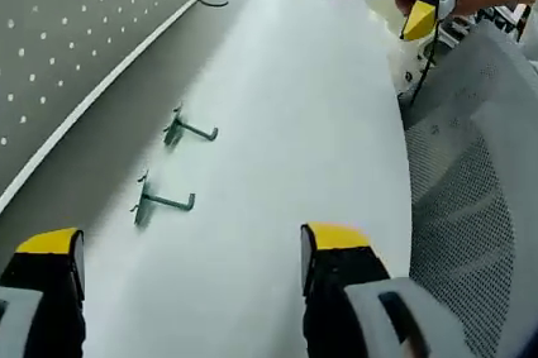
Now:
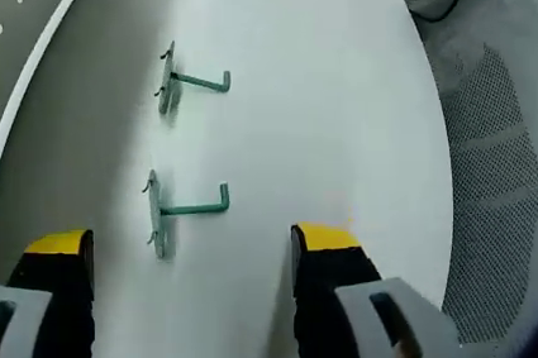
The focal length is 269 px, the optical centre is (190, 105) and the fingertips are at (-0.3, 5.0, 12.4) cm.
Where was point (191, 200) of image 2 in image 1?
[168, 197]
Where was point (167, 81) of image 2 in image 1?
[174, 125]
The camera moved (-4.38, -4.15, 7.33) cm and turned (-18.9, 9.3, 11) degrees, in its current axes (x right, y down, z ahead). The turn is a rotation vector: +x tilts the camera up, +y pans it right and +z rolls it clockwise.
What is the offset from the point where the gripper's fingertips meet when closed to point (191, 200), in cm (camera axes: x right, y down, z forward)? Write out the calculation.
In image 1: (168, 197)
Lens distortion: small
Corrected for the turn = (168, 197) rotated by (18.9, -9.3, -11) degrees = (135, 113)
Parallax in y = 113 - 200 = -87 px
Pixels from centre = 113 - 105 = 8 px
Depth = (focal length * move down - pixels from centre * move ahead) / parallax = (269 * (-4.15) - 8 * 7.33) / (-87) = (-1116.35 - 58.64) / (-87) = -1174.99 / (-87) = 13.5 cm
Right of the camera: about 0.1 cm
Down from the camera: about 5.0 cm
Offset = (right, down, depth) - fingertips = (0.1, 5.0, 13.5) - (-0.3, 5.0, 12.4) = (0.4, 0.0, 1.1) cm
If I closed now, would that point be between the fingertips? maybe
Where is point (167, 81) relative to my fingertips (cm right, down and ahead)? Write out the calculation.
In image 1: (174, 125)
Lens distortion: small
Corrected for the turn = (174, 125) rotated by (18.9, -9.3, -11) degrees = (124, 42)
Parallax in x = 124 - 167 = -43 px
Pixels from centre = 124 - 190 = -66 px
Depth = (focal length * move right - pixels from centre * move ahead) / parallax = (269 * (-4.38) - (-66) * 7.33) / (-43) = (-1178.22 - (-483.78)) / (-43) = -694.44 / (-43) = 16.1 cm
Right of the camera = (x - centre x) * depth / focal length = (167 - 190) * 16.1 / 269 = -1.4 cm
Down from the camera = (y - centre y) * depth / focal length = (81 - 105) * 16.1 / 269 = -1.4 cm
Offset = (right, down, depth) - fingertips = (-1.4, -1.4, 16.1) - (-0.3, 5.0, 12.4) = (-1.1, -6.4, 3.7) cm
If I closed now, would that point be between the fingertips? no
